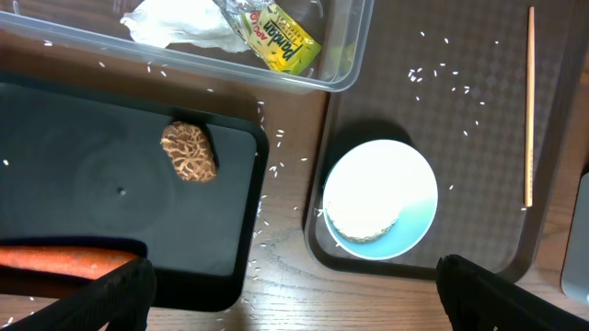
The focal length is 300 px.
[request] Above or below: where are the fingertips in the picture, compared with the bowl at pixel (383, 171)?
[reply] The fingertips appear below the bowl at pixel (383, 171) in the picture.
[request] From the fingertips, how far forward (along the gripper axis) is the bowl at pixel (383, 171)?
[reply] In the pointing direction, the distance still to close between the jaws and the bowl at pixel (383, 171) is 215 millimetres.
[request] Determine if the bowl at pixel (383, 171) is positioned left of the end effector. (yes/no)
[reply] No
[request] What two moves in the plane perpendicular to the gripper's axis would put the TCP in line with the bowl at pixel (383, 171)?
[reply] The in-plane displacement from the gripper axis to the bowl at pixel (383, 171) amounts to 93 millimetres to the right and 75 millimetres down.
